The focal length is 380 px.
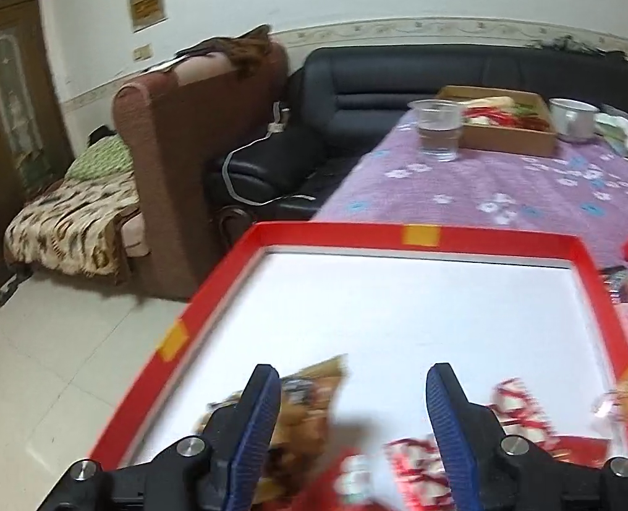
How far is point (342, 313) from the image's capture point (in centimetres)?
24.6

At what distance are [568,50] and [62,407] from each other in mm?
2507

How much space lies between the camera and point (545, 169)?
0.417m

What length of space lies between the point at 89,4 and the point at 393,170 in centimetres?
283.6

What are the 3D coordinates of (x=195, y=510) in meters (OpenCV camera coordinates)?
(-0.024, 0.047, 0.058)

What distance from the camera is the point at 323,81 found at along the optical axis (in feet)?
5.075

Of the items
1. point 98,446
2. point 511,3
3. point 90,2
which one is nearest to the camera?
point 98,446

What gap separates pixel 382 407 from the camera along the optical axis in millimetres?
182

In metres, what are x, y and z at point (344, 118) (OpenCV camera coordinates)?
(0.118, -0.568, 1.508)

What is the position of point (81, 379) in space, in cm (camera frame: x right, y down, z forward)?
(-92.0, 46.2, 123.1)

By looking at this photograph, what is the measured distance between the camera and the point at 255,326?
247 mm

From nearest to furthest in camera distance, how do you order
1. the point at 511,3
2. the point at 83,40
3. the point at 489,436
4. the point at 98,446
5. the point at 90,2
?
the point at 489,436
the point at 98,446
the point at 511,3
the point at 90,2
the point at 83,40

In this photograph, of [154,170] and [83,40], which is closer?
[154,170]

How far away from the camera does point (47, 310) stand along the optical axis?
1.656 m

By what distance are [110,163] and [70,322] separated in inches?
38.45

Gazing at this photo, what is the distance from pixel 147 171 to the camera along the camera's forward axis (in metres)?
1.189

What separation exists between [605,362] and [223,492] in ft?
0.691

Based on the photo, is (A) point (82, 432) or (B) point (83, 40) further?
(B) point (83, 40)

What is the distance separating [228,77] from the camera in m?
1.324

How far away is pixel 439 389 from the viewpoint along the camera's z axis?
0.095m

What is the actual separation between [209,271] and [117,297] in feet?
1.884

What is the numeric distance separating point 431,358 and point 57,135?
3276mm

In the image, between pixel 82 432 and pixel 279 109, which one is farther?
pixel 279 109
